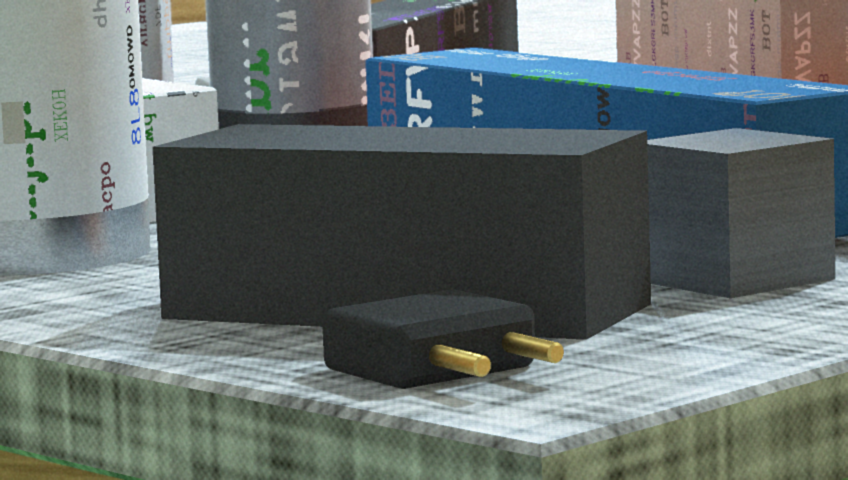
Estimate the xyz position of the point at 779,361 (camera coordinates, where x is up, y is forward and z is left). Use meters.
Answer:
(-0.026, 0.590, -0.076)

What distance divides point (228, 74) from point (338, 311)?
14.30 inches

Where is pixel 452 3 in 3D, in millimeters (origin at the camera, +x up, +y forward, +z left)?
(98, 1137, -12)

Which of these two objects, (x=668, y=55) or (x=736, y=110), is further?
(x=668, y=55)

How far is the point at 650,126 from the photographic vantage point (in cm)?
74.7

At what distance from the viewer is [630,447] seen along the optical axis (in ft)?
1.765

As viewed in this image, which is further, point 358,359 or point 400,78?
point 400,78

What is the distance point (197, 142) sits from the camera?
66.3 cm

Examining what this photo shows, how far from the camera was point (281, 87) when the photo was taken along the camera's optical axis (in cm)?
93.7

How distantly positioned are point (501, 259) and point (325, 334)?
0.174 feet

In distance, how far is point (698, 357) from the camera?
1.958ft

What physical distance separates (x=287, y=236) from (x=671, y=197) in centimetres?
9.9

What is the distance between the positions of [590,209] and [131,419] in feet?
0.372

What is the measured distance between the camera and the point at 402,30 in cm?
105.5

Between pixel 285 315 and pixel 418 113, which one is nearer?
pixel 285 315

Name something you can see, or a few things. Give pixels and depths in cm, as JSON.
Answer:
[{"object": "block", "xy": [403, 221], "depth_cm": 63.4}]

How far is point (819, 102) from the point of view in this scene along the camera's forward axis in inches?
28.34

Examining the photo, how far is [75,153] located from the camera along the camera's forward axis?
0.736 metres
